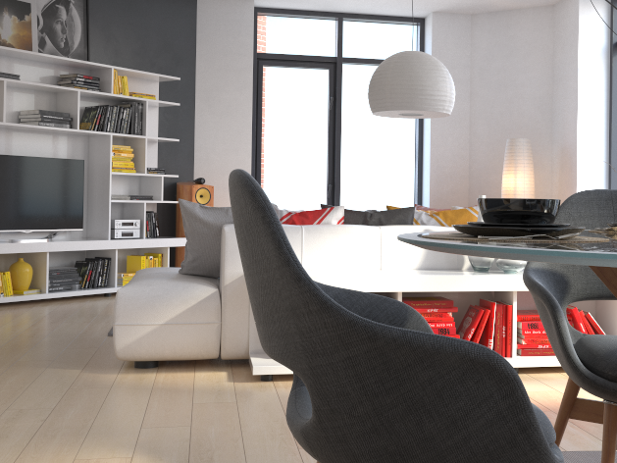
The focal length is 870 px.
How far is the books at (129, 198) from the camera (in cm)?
817.0
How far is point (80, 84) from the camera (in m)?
7.674
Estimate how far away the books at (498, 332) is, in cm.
447.8
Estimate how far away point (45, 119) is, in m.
7.335
